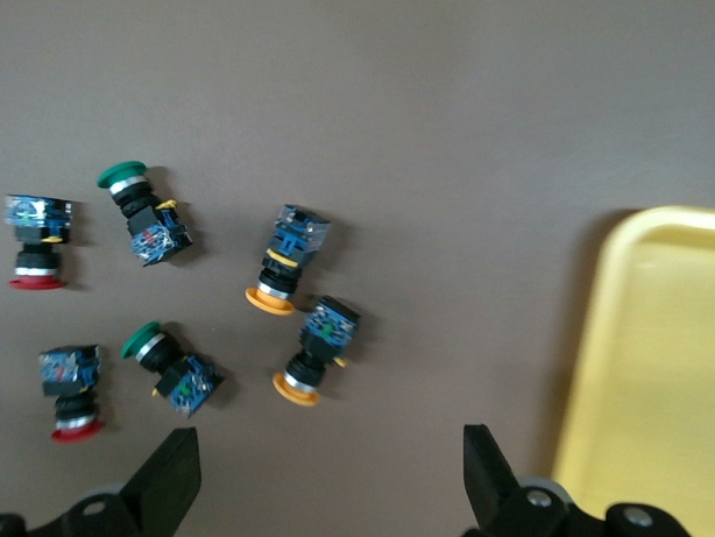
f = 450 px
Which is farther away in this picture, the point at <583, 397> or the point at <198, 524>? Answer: the point at <198, 524>
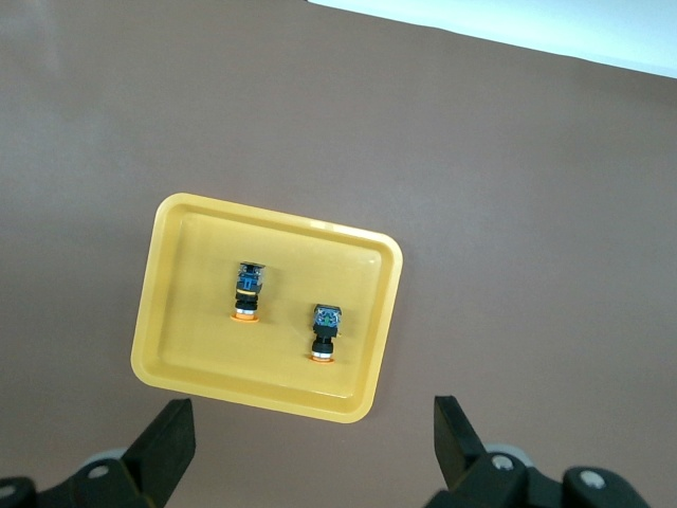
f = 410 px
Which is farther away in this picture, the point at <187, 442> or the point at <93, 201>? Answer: the point at <93, 201>
